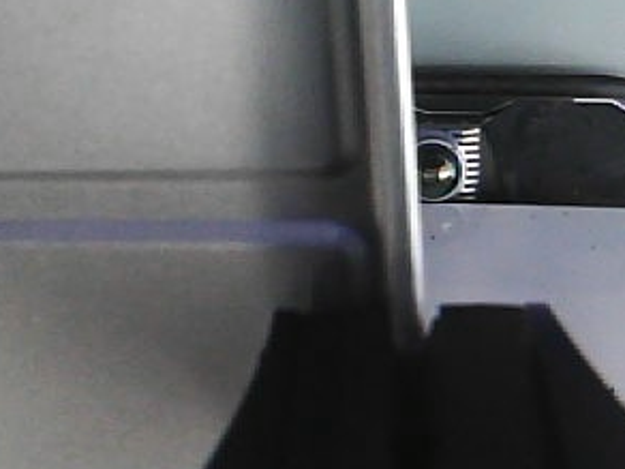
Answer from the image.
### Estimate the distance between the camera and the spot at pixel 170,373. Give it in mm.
Approximately 142 millimetres.

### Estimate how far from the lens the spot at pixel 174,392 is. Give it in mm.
Approximately 144 millimetres.

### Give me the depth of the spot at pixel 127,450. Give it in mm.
Approximately 150 millimetres.

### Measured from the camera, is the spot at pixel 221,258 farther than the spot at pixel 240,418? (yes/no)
Yes.

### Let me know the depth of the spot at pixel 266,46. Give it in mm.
Approximately 116 millimetres.

